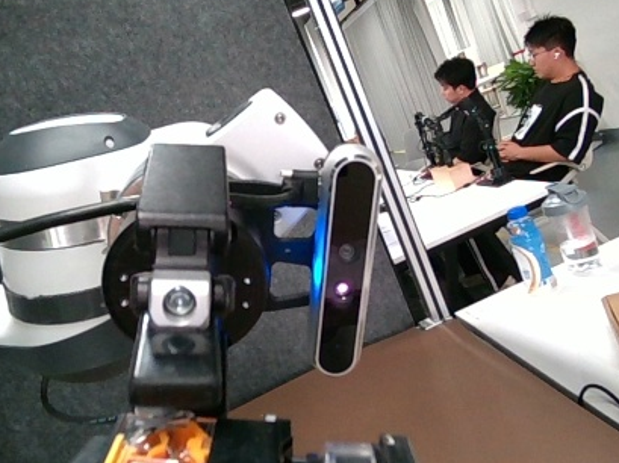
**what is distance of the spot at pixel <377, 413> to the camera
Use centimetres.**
106.8

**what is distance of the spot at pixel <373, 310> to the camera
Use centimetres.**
139.3

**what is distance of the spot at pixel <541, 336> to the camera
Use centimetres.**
111.0

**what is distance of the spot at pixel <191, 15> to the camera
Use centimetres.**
128.3

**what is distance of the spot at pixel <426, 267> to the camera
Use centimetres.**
135.3

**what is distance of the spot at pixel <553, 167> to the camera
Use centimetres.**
292.0

